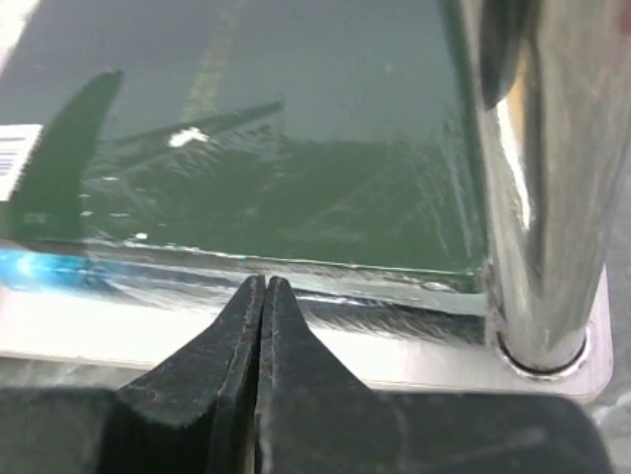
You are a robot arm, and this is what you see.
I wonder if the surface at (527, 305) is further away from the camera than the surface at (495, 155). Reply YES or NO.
YES.

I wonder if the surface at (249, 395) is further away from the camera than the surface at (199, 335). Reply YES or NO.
NO.

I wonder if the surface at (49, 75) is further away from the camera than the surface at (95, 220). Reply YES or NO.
YES.

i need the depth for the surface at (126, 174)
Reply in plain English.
196 mm from the camera.

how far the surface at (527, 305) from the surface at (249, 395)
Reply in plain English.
I get 87 mm.

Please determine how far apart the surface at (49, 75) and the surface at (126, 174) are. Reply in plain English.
Around 80 mm.

